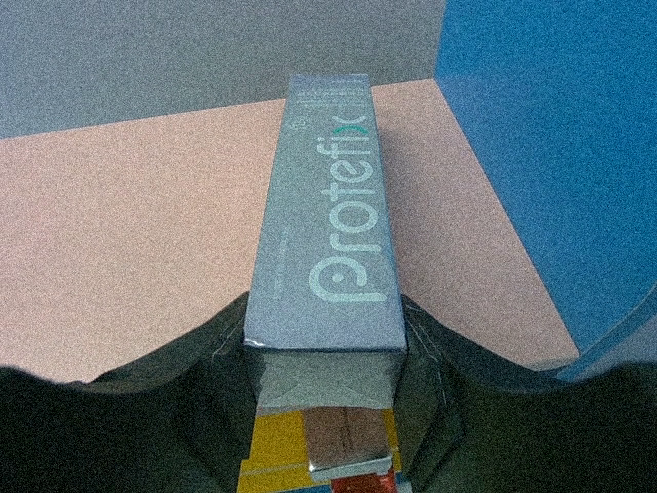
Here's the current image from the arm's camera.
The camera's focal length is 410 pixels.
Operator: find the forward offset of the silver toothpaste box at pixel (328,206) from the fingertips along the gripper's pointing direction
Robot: approximately 2.4 centimetres
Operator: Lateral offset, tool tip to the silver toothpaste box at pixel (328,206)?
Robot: 0.4 centimetres to the right
